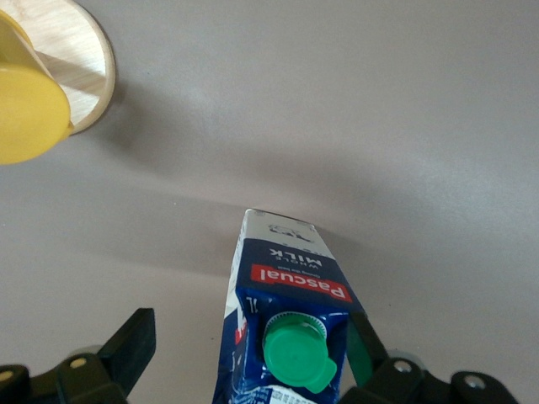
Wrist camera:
Input: Switching sharp focus from the wooden disc located at 72,45 to the yellow cup located at 34,104, should the focus distance move farther or nearer?
Output: nearer
Input: Numbering the items starting from the image's right edge, which gets number 1, the yellow cup located at 34,104 or the green cap located at 296,358?
Output: the green cap
Input: A person stands across from the camera looking straight at it. To that person, is the wooden disc located at 72,45 on the left or right side of the green cap located at 296,358?
Output: right
Input: If a cord tied at the lens exactly reached the yellow cup located at 34,104, would it be too short for the wooden disc located at 72,45?
Output: yes
Input: Turn this photo upside down. Is the gripper then to the left or right of the wooden disc located at 72,45?
Output: left
